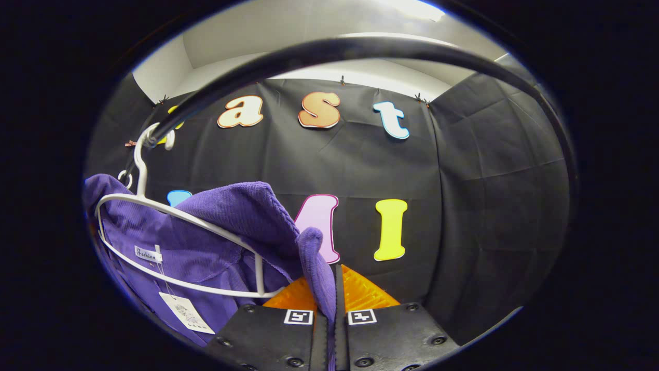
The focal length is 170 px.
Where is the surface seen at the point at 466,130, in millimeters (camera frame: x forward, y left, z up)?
(632, -750, 352)

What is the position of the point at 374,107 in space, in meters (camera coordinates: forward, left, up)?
(0.786, -0.244, 0.477)

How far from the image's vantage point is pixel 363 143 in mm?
715

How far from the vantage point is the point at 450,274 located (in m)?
0.590

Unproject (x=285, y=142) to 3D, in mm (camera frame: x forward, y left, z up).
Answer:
(648, 181, 203)

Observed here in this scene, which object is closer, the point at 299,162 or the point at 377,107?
the point at 299,162

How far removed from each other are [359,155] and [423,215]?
0.449 m

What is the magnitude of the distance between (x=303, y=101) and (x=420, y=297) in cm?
133.8

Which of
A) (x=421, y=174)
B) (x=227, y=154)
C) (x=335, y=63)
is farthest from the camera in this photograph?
(x=335, y=63)

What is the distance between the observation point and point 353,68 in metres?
1.078

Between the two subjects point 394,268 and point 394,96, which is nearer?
point 394,268

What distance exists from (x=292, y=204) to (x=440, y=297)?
3.264 ft

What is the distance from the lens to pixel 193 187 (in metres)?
0.513

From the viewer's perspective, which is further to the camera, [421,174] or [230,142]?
[421,174]

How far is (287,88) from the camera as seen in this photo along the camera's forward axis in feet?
2.400

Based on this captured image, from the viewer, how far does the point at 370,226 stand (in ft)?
2.084

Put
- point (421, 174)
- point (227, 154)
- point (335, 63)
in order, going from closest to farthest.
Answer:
1. point (227, 154)
2. point (421, 174)
3. point (335, 63)

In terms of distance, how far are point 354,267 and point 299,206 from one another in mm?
355

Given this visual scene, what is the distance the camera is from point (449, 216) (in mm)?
704

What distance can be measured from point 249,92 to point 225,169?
0.505 m

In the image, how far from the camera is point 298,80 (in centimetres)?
76.1

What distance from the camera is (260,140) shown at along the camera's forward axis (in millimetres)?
632

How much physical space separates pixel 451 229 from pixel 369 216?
1.621ft
